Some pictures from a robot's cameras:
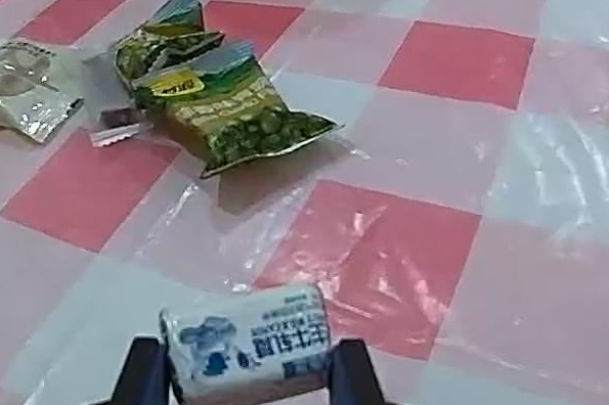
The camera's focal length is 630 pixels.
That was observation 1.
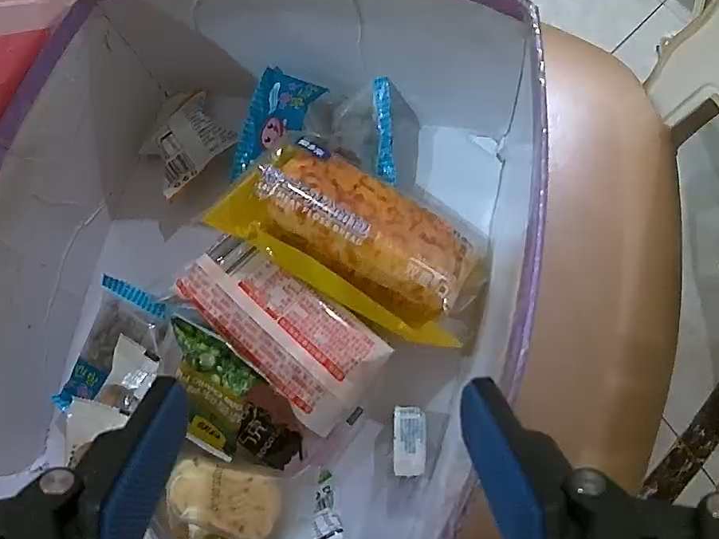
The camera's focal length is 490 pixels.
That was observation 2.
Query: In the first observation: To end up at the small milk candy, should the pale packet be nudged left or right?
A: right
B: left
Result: A
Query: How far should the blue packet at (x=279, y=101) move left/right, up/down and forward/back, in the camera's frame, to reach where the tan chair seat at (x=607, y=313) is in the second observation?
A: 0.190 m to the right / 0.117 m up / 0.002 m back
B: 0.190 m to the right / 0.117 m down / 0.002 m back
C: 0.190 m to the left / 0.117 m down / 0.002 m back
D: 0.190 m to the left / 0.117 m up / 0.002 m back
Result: B
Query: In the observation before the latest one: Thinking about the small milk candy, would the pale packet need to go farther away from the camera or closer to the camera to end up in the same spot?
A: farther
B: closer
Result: B
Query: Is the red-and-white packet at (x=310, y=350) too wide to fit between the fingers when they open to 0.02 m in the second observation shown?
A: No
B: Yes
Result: B
